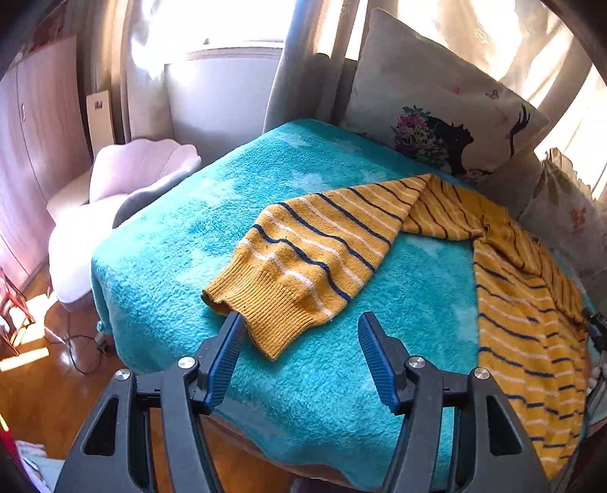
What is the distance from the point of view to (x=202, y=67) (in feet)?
1.68

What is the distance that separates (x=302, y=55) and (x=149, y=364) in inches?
21.64

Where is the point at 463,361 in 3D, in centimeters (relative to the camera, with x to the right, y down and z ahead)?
(14.4, 9.5, 15.4)

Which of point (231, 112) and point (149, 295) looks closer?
point (149, 295)

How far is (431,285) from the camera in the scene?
205 millimetres

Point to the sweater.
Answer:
(523, 303)

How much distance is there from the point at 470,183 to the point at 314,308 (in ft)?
1.55

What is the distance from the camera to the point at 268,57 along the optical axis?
439 millimetres

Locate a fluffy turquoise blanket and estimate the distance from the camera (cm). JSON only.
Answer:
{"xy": [213, 235], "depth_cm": 20.1}

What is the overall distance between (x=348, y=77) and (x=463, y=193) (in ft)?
1.12

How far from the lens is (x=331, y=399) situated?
12.8 cm

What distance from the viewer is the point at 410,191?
282 mm

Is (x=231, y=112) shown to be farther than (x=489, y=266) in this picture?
Yes

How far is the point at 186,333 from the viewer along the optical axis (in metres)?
0.14

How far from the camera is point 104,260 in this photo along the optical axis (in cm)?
16.2

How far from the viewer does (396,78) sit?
11.31 inches

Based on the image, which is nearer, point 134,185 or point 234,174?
point 234,174

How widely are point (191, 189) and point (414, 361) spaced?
26.3 cm

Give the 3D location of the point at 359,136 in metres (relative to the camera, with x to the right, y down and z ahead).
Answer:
(0.122, -0.249, 0.436)
